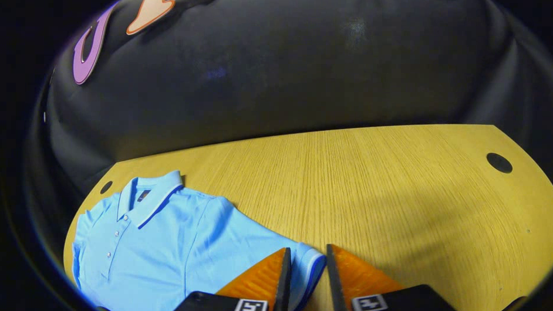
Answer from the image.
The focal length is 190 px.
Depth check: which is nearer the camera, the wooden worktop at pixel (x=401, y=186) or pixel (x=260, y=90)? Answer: The wooden worktop at pixel (x=401, y=186) is in front.
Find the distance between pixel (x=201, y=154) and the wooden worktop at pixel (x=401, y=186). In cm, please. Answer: Close to 31 centimetres.
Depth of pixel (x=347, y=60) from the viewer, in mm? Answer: I'd say 238 millimetres.
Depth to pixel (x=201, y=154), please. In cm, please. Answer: It's about 32 centimetres away.
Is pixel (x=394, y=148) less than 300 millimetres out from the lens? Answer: yes
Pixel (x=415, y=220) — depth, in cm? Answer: Roughly 12 centimetres from the viewpoint.
